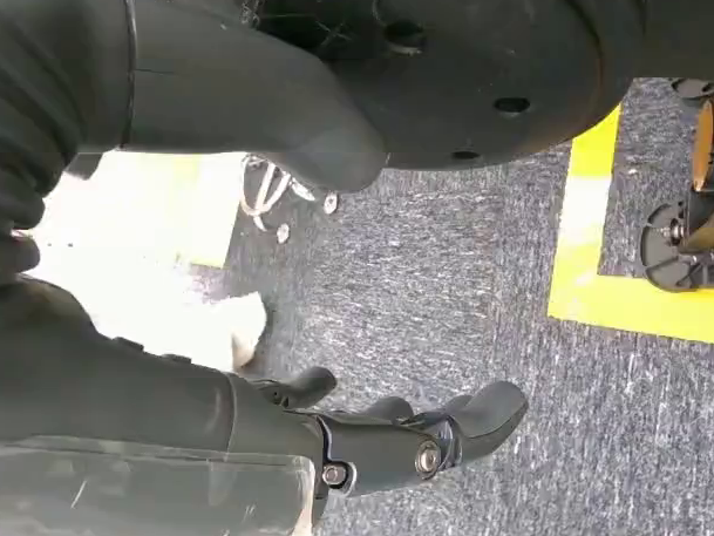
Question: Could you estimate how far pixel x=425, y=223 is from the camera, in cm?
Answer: 84

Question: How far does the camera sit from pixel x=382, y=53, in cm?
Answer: 10

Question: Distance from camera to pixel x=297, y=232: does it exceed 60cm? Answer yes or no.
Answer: yes

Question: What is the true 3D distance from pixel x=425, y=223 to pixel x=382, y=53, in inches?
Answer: 29

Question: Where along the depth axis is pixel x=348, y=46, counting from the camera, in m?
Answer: 0.10

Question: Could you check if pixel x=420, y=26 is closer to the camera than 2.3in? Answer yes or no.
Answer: no

